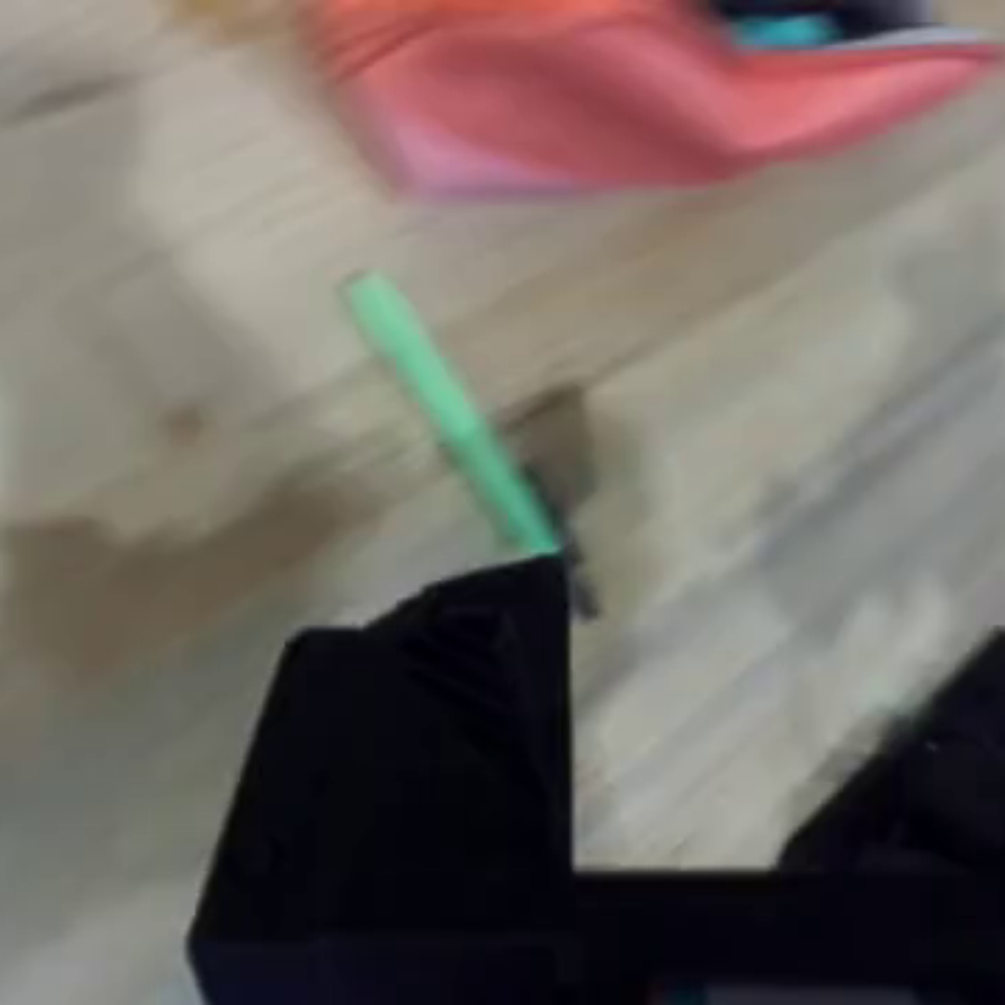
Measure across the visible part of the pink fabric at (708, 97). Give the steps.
Real span ≈ 19.7 cm
Endpoints: (333, 97), (947, 97)
Apparent span = 947 - 333 = 614 px
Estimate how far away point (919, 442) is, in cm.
49.2
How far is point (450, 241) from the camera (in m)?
0.318
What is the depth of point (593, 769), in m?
0.391
